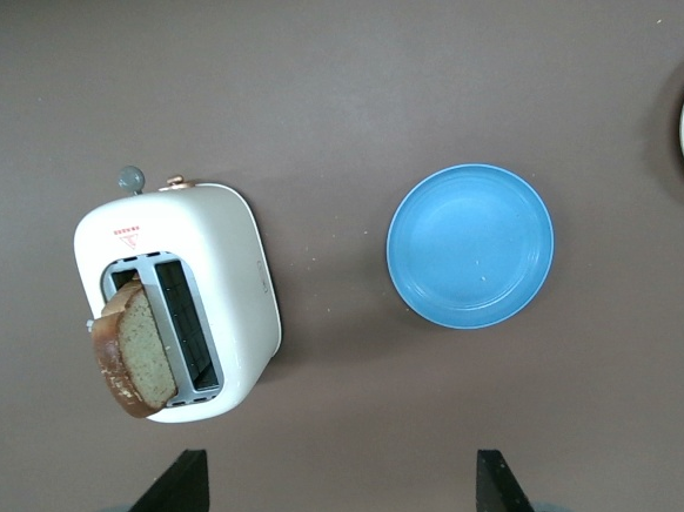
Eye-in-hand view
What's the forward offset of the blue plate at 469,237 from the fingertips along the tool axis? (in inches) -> 15.6 in from the fingertips.
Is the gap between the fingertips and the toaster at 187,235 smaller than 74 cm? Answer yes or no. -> Yes
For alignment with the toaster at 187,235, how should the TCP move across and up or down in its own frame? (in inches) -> It's 6.0 in to the left and 3.4 in up in the gripper's frame.
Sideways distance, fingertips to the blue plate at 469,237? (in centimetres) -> 12.7 cm to the right or so.
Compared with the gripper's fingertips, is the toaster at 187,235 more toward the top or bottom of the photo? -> The toaster at 187,235 is nearer the top of the photo than the gripper's fingertips.
